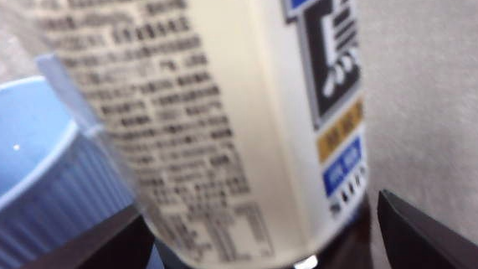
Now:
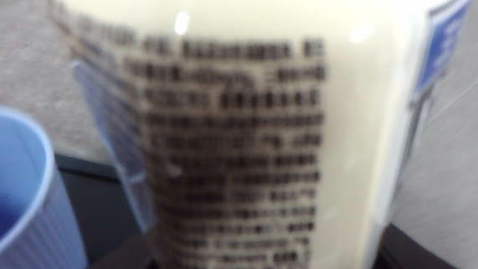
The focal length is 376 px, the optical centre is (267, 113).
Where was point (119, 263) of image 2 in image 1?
on the gripper
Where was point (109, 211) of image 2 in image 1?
hidden
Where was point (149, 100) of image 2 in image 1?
moved
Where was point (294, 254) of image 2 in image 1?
moved
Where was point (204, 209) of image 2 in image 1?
moved
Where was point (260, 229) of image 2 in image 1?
moved
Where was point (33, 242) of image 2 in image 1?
[54, 212]
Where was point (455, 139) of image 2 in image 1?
out of view
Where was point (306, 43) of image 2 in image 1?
moved
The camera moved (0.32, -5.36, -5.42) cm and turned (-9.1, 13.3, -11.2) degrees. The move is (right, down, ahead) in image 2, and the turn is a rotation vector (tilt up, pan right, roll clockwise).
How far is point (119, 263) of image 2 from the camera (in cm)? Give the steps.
In image 1: it moves with the camera, so can't triangulate
Estimated depth ≈ 8.1 cm
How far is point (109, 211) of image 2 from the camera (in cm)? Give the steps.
In image 1: hidden, so can't triangulate
Estimated depth ≈ 26.0 cm
